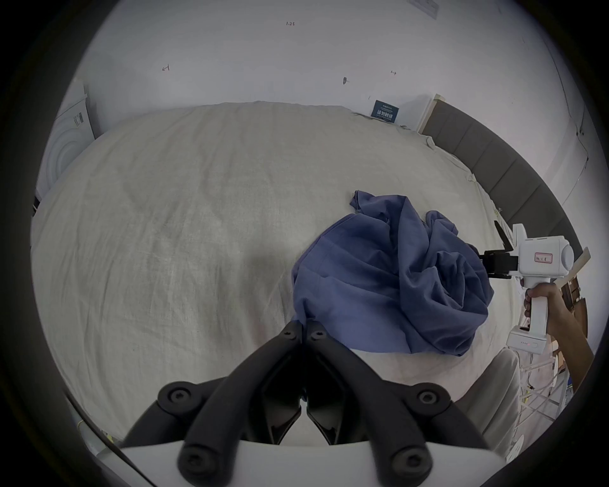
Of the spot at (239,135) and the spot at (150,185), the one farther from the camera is the spot at (239,135).
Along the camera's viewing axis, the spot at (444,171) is 53.9 cm out.
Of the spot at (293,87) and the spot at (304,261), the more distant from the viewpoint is the spot at (293,87).
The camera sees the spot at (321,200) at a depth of 29.7 cm.
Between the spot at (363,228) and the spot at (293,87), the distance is 94.8 cm.
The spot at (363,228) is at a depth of 25.3 cm.
